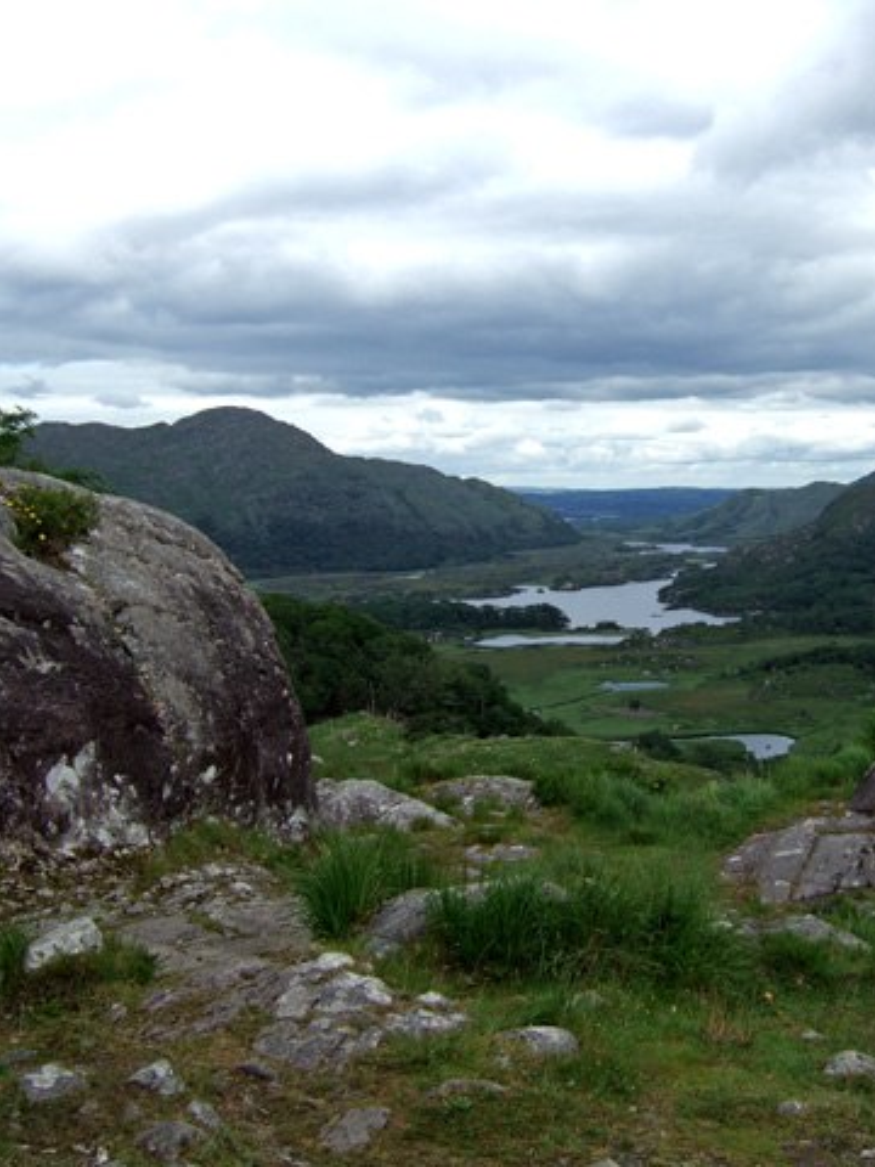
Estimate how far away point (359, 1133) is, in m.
5.648
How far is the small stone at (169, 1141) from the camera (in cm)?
539.5
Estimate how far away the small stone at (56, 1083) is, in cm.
594.1
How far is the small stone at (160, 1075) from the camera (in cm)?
598.2
